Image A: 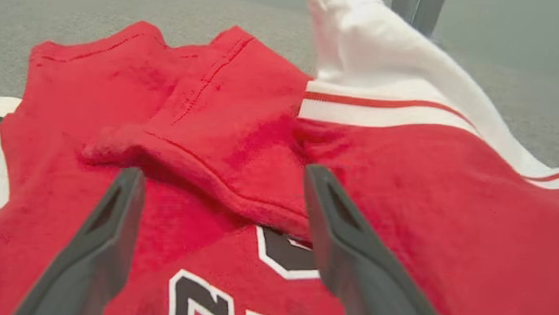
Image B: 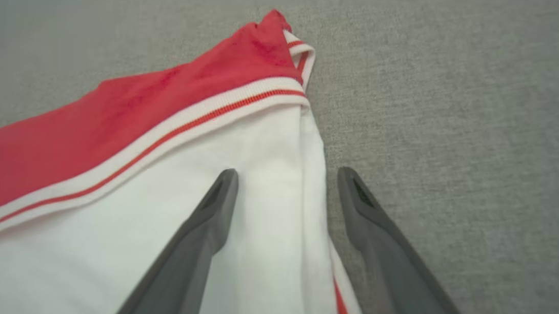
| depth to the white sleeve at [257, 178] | 11 centimetres. |
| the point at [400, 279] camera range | 6 centimetres. |
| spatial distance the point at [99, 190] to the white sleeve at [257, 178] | 8 centimetres. |
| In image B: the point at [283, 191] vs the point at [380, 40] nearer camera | The point at [283, 191]. |
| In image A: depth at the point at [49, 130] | 20 centimetres. |
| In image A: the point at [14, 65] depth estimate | 27 centimetres. |
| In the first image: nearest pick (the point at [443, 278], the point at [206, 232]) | The point at [443, 278]. |
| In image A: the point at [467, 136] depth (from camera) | 17 centimetres. |
